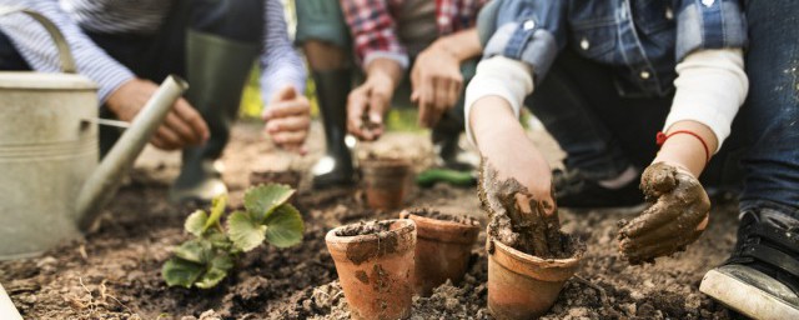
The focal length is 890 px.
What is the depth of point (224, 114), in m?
1.469
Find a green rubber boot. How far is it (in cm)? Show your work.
Location: (214, 106)
Endpoints: (196, 200), (222, 38)
Size in pixels = sqrt((222 - 196)^2 + (200 - 38)^2) = 164 px
Actual size ≈ 26.4 cm
Distance from the camera = focal length * actual size / size in pixels = 890 * 26.4 / 164 = 143.3 cm
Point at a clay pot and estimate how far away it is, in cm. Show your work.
Location: (440, 251)
Endpoints: (427, 295), (448, 221)
Size in pixels = sqrt((448 - 427)^2 + (295 - 221)^2) = 77 px
Actual size ≈ 7.8 cm
Distance from the camera = focal length * actual size / size in pixels = 890 * 7.8 / 77 = 90.2 cm
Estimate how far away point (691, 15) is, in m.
0.959
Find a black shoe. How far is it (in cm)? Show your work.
Location: (592, 191)
Endpoints: (553, 185), (643, 199)
Size in pixels = sqrt((643 - 553)^2 + (199 - 185)^2) = 91 px
Actual size ≈ 12.8 cm
Distance from the camera = focal length * actual size / size in pixels = 890 * 12.8 / 91 = 125.2 cm
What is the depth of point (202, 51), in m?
1.402
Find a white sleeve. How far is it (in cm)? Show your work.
Location: (709, 90)
Endpoints: (697, 121), (727, 49)
Size in pixels = sqrt((727 - 697)^2 + (121 - 49)^2) = 78 px
Actual size ≈ 8.1 cm
Distance from the camera = focal length * actual size / size in pixels = 890 * 8.1 / 78 = 92.4 cm
